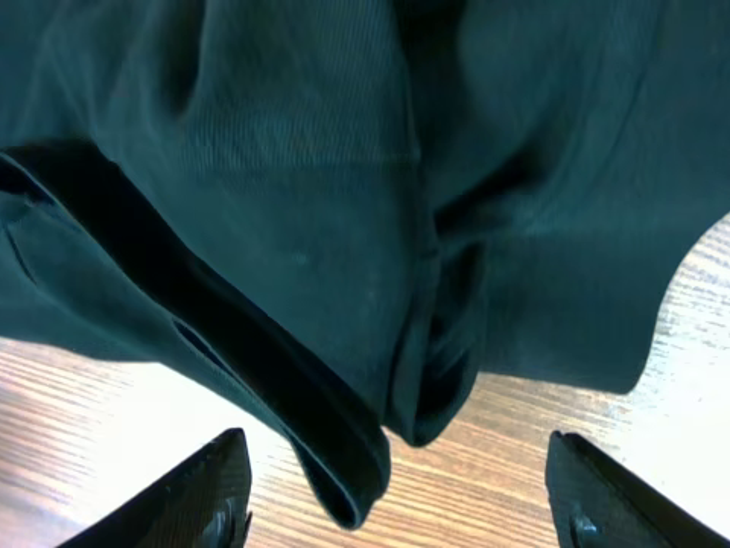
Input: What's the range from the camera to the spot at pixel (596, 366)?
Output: Around 17.2 centimeters.
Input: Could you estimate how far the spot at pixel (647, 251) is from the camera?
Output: Around 14.9 centimeters.
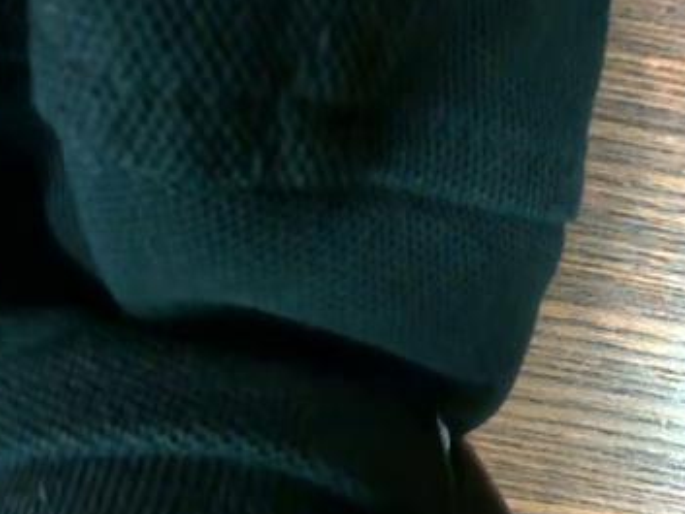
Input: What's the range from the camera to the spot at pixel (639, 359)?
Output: Around 8.2 centimeters.
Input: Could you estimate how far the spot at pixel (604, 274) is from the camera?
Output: Around 7.9 centimeters.
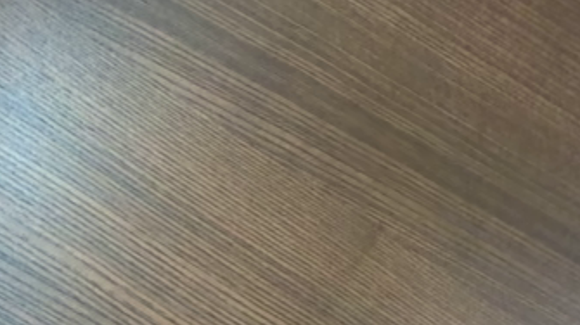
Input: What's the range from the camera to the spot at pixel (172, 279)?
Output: Around 24.9 centimeters.
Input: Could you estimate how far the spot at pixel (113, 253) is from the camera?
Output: Around 24.5 centimeters.
